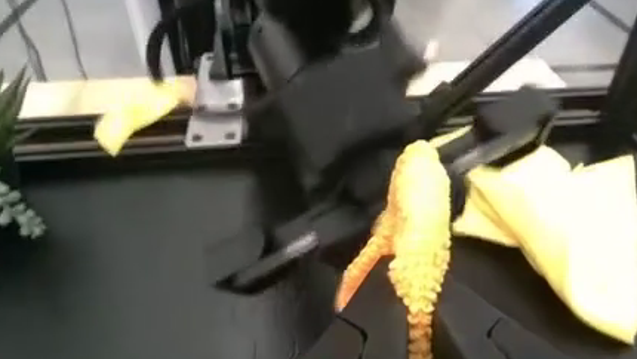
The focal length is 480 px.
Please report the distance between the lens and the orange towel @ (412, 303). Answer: About 8.0 cm
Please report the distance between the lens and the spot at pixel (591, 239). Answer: About 32.4 cm
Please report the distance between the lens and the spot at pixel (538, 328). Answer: About 31.1 cm
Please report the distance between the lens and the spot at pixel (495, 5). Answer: About 314.3 cm
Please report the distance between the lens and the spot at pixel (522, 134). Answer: About 22.4 cm
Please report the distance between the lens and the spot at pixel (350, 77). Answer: About 22.2 cm
